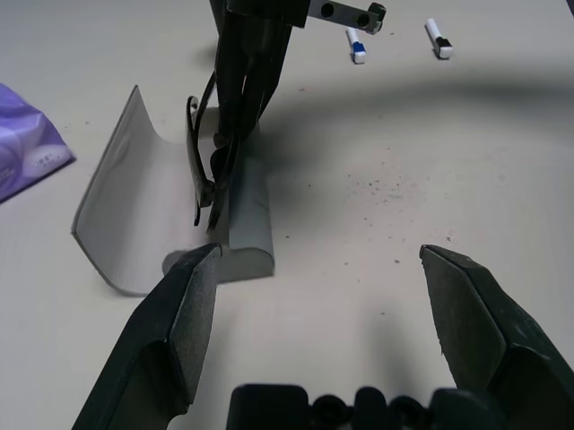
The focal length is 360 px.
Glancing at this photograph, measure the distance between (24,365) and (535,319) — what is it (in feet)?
0.779

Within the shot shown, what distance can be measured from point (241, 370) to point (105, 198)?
4.47 inches

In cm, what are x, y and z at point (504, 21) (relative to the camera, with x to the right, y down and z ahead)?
(25.4, -22.9, 40.9)

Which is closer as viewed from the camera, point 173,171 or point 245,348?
point 245,348

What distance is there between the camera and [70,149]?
1.001ft

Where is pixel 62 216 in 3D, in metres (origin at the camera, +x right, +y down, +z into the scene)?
(-0.155, 0.000, 0.241)

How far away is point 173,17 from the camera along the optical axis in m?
0.565

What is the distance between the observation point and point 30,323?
18.2 centimetres

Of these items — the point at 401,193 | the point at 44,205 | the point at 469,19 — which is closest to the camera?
the point at 401,193

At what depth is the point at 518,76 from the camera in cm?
31.1

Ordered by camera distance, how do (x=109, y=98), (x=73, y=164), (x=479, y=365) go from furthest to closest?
(x=109, y=98), (x=73, y=164), (x=479, y=365)

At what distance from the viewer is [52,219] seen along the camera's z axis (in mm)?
240

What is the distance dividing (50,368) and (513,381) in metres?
0.186

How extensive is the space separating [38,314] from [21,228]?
0.082 metres

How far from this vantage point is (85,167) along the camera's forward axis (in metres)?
0.281

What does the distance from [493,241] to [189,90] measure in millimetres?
310

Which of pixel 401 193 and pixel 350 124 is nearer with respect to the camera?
pixel 401 193

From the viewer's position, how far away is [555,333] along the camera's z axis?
0.151 metres

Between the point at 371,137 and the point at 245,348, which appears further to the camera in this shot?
the point at 371,137

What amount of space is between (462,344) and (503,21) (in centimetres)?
46.3

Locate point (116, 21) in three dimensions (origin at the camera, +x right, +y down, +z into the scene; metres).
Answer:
(-0.285, -0.325, 0.582)

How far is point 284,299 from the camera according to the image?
0.580 ft

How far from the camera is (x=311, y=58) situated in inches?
15.30
